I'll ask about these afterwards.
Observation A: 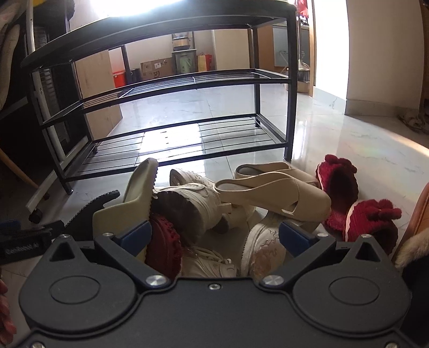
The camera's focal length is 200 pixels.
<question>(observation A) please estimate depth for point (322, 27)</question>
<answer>Estimated at 869 millimetres.</answer>
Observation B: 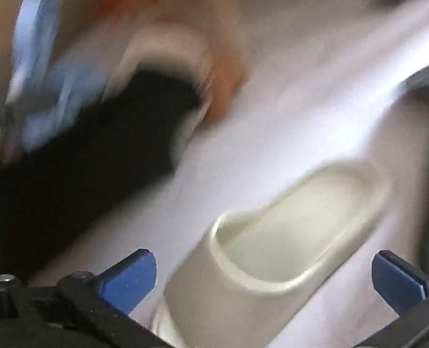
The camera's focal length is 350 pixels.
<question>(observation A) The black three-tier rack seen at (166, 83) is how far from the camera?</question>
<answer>I'd estimate 648 millimetres.</answer>
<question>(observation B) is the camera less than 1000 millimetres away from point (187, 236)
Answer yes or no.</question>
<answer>yes</answer>
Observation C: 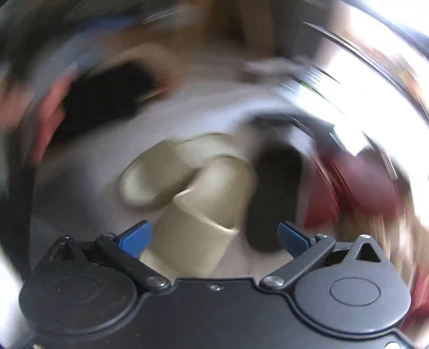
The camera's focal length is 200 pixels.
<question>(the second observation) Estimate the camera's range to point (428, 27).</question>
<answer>443 millimetres from the camera.</answer>
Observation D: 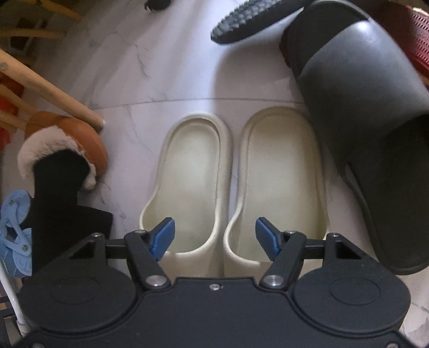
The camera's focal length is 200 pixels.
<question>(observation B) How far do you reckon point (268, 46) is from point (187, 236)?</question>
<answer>It's about 403 millimetres.</answer>
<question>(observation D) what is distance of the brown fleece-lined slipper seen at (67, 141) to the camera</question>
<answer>Maybe 222 millimetres.</answer>
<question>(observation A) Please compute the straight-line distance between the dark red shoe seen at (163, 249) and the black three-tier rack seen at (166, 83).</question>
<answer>Roughly 608 millimetres.</answer>
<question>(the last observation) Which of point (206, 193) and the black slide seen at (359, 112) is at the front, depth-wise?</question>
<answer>The black slide seen at (359, 112) is nearer.</answer>
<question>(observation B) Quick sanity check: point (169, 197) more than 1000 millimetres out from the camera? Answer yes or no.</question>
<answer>no</answer>
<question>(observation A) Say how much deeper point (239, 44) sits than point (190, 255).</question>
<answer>1917 millimetres.</answer>
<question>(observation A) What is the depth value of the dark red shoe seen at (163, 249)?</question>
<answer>That's 228 millimetres.</answer>
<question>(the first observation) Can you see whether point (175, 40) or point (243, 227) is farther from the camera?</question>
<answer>Looks like point (175, 40).</answer>
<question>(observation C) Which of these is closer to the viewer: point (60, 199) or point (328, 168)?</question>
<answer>point (60, 199)</answer>
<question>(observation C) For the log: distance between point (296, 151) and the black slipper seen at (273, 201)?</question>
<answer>approx 93 millimetres</answer>
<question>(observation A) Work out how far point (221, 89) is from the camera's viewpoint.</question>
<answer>The camera is 1582 millimetres from point (221, 89).</answer>
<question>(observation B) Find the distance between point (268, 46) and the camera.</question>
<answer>Somewhere near 628 millimetres.</answer>
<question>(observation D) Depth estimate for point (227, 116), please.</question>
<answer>It's about 214 millimetres away.</answer>
